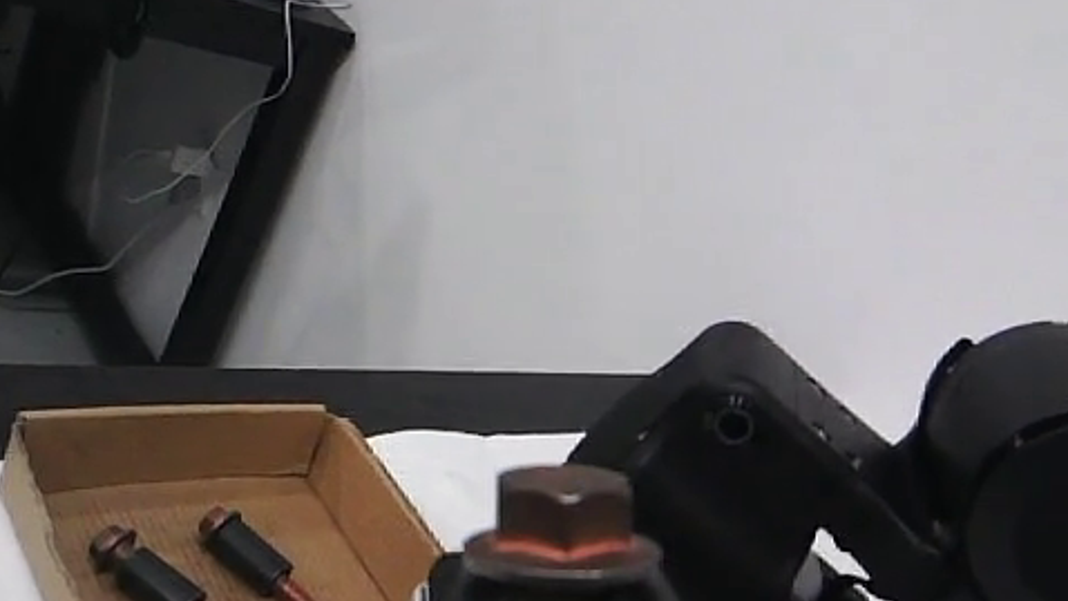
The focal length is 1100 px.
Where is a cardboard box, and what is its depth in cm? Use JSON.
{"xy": [291, 468], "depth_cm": 56.6}
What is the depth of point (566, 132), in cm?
107.0
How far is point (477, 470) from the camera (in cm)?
64.9
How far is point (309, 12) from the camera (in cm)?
132.0
